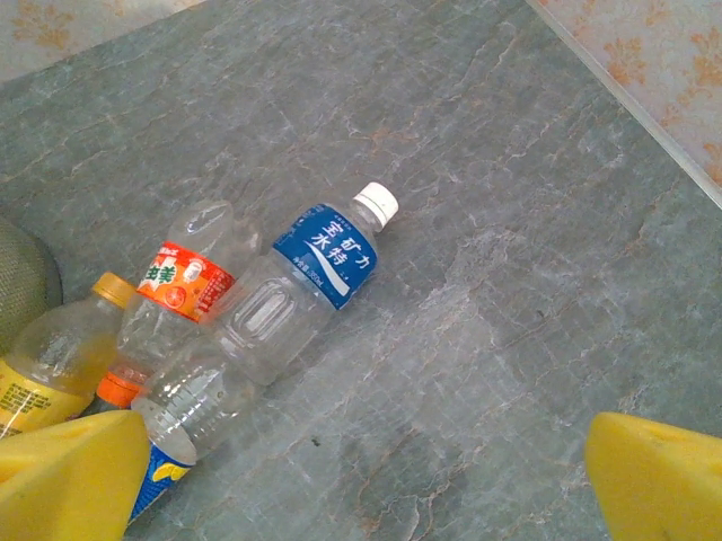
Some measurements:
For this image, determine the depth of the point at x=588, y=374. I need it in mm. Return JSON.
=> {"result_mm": 305}
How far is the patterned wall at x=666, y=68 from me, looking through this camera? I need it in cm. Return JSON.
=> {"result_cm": 40.0}
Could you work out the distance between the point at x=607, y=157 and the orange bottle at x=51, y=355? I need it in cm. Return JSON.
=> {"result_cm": 44.5}
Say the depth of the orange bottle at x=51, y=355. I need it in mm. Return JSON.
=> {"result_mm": 289}
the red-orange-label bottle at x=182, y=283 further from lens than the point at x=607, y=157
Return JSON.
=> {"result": false}
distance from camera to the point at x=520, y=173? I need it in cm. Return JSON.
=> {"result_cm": 36.9}
